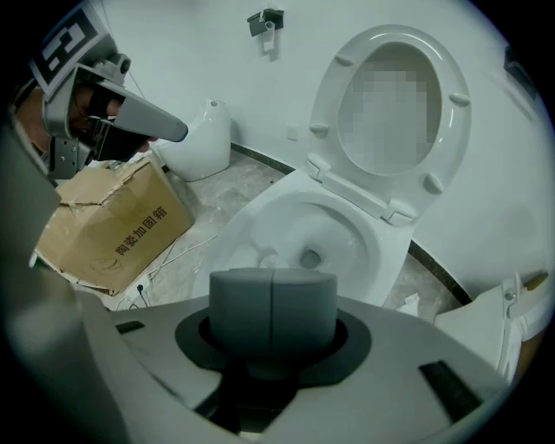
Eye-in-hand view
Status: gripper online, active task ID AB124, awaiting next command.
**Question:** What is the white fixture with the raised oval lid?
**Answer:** It is a toilet.

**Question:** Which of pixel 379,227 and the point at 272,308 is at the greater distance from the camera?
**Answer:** pixel 379,227

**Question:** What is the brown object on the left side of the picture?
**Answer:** A cardboard box

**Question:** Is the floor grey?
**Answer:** Yes, it is grey.

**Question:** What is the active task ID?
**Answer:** AB124

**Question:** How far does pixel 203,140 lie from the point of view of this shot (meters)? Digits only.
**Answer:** 0.796

